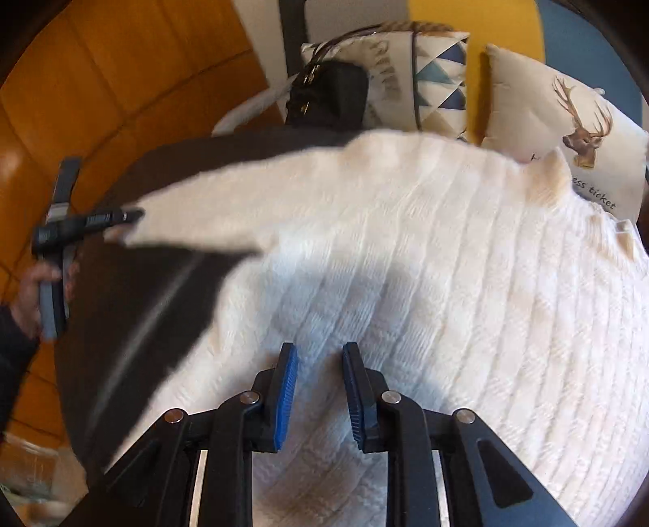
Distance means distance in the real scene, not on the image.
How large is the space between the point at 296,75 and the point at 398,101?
1.276 ft

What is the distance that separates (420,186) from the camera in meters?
0.16

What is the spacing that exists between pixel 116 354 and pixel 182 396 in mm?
120

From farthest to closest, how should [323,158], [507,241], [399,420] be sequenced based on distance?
1. [323,158]
2. [507,241]
3. [399,420]

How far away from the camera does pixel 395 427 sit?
0.219 ft

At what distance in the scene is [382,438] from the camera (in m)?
0.07

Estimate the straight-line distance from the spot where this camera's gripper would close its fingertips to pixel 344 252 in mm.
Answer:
61

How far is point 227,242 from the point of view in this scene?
182 mm

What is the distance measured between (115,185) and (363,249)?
90.2cm

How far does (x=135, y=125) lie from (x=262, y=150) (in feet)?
2.69

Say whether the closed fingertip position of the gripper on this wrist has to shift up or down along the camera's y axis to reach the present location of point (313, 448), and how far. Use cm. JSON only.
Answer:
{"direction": "down", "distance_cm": 4.2}

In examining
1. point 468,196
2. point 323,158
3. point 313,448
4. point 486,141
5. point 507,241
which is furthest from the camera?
point 486,141

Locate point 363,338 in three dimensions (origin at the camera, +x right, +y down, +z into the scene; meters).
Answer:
(0.022, 0.028, 0.124)

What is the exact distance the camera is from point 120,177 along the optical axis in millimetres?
635

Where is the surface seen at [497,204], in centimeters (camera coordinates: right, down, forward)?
(12.9, -5.7, 14.0)

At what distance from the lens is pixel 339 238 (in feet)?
0.52

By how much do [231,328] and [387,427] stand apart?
0.10 meters

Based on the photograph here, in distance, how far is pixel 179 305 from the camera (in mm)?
179

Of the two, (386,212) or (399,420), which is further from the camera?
(386,212)

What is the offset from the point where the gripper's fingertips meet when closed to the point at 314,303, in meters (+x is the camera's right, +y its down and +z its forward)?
(-0.004, -0.025, 0.009)

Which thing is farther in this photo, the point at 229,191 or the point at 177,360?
the point at 229,191

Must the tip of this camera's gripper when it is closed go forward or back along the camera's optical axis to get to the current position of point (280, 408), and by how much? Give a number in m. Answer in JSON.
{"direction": "back", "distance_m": 0.052}

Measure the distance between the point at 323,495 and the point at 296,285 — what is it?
0.380 feet

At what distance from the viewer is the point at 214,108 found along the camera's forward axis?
0.88 meters

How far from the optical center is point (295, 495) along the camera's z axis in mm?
88

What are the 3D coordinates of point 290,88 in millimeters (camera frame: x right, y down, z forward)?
(-90, -597, 593)

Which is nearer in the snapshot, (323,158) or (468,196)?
(468,196)
